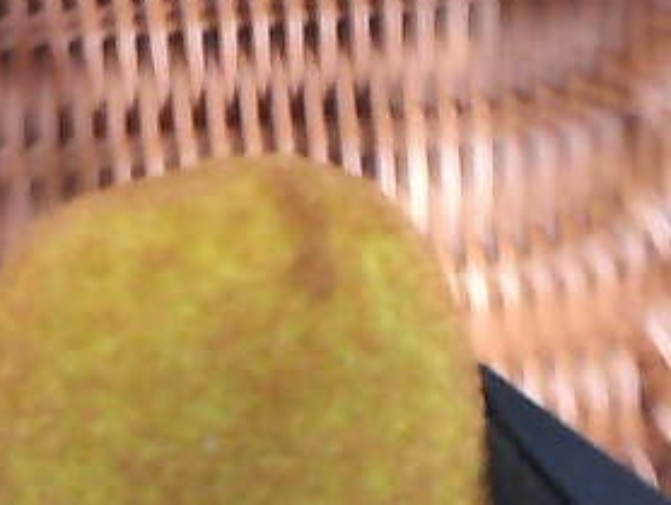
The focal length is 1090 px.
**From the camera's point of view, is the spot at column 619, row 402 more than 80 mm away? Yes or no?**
Yes.

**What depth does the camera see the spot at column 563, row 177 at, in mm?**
Its depth is about 185 mm.

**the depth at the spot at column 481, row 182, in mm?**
It's about 183 mm away.

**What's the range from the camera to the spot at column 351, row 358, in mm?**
The depth is 98 mm.

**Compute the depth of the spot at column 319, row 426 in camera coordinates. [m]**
0.096 m from the camera.

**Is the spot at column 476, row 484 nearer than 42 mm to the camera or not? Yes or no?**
No.

